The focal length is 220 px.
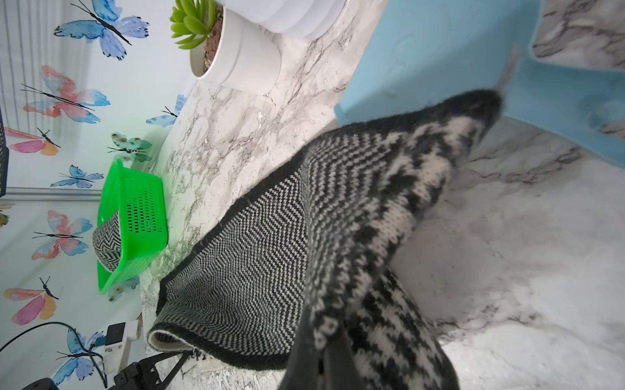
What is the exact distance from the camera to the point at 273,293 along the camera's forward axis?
290 mm

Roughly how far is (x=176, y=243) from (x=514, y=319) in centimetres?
60.1

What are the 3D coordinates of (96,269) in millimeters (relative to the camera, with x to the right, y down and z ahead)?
(-721, 235, 721)

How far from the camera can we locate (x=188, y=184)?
0.490 m

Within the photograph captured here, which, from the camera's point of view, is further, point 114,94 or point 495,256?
point 114,94

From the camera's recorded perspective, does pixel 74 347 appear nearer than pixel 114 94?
No

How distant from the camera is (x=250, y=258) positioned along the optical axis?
1.047 feet

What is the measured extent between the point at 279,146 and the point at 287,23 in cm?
12.7

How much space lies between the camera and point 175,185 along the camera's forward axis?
54.6 cm

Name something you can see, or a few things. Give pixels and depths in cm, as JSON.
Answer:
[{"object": "green basket", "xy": [142, 210], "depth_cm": 53.1}]

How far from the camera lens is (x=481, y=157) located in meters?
0.156

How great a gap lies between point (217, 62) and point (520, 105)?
10.38 inches

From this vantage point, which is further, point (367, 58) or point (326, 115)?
point (326, 115)

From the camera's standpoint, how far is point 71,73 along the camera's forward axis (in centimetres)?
43.5

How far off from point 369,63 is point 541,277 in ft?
0.667

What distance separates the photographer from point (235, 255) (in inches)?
13.39

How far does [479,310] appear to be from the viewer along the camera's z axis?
15.5cm

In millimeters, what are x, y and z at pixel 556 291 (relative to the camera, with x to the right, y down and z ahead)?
(147, 55, 132)
